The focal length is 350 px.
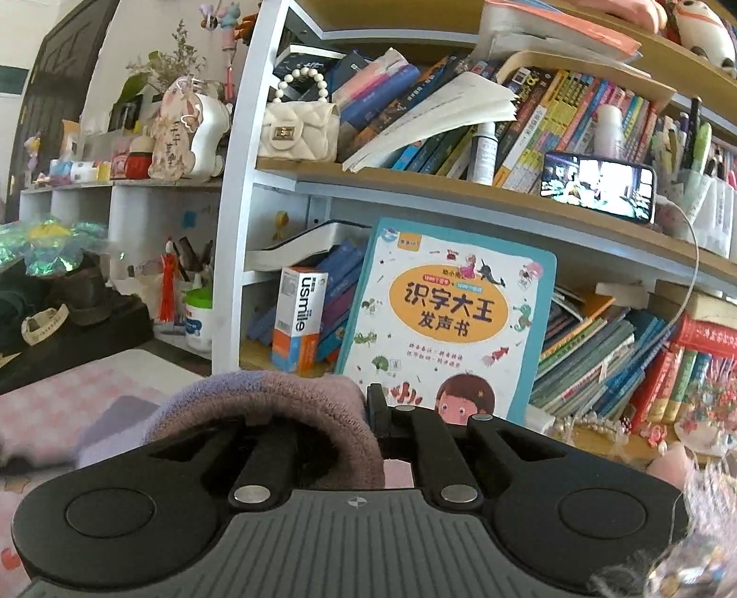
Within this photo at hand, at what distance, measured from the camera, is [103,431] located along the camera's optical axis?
0.990 ft

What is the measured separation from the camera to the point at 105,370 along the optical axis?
0.427 meters

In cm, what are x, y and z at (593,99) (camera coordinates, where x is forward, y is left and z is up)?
(35.4, -31.2, 27.6)

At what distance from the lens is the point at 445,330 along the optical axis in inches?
16.13

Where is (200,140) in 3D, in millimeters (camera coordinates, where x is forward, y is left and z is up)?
(438, 245, 236)

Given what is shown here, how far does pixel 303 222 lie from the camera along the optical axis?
0.677 meters

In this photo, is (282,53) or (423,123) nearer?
(423,123)

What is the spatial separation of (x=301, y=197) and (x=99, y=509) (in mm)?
669

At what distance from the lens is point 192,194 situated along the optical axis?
0.802 m

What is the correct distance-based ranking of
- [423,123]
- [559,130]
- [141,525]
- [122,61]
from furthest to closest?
[122,61] > [559,130] > [423,123] > [141,525]

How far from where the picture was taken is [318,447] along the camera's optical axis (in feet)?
0.283

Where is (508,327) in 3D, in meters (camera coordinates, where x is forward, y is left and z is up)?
(0.393, -0.165, -0.033)

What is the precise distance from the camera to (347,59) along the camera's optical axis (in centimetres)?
40.4

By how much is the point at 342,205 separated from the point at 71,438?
0.607m

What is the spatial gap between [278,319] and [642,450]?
56.1 centimetres

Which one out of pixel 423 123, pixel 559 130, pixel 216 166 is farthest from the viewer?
pixel 216 166

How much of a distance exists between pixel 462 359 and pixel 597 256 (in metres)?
0.315

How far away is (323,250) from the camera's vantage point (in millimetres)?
459

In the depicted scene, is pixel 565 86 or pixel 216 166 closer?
pixel 565 86

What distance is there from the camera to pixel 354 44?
1.593ft

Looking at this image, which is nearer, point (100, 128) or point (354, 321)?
point (354, 321)

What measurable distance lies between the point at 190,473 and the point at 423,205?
0.485 meters

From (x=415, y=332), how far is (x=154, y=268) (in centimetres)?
62.5
